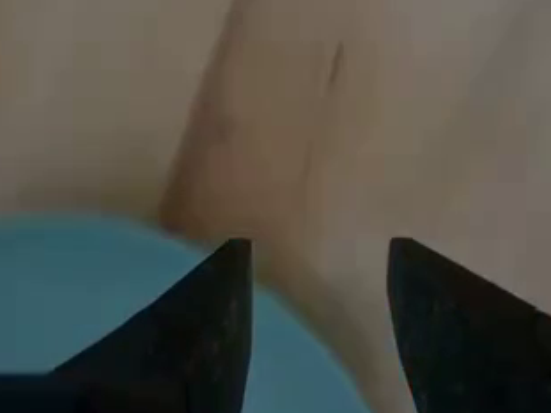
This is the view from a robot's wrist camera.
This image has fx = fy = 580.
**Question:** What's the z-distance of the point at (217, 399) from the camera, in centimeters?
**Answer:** It's about 7.5 cm away.

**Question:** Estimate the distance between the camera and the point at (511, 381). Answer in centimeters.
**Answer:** The depth is 6.3 cm.

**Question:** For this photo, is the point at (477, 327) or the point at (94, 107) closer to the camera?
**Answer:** The point at (477, 327).

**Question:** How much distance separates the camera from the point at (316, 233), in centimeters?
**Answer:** Depth: 16.0 cm.

